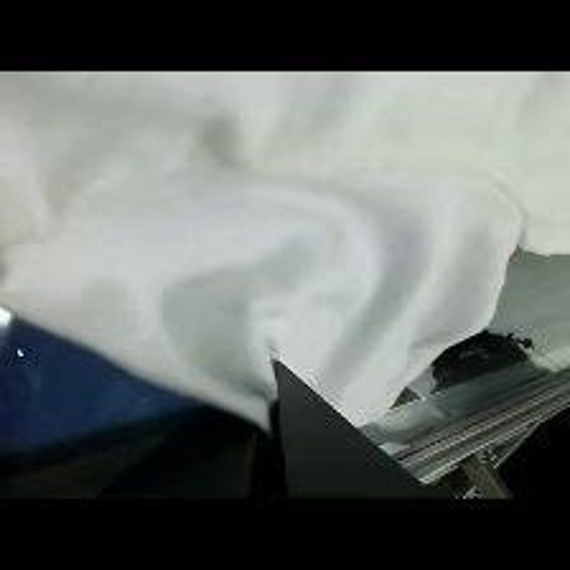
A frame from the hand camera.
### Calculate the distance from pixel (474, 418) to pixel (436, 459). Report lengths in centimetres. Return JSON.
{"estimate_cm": 5.5}

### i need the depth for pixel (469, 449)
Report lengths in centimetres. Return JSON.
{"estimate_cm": 49.7}

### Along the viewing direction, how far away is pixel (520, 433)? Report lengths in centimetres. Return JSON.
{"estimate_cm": 59.5}

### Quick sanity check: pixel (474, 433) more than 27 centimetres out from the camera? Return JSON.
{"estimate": true}

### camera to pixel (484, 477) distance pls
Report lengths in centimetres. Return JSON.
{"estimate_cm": 50.1}

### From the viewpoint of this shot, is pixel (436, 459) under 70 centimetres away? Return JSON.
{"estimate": true}

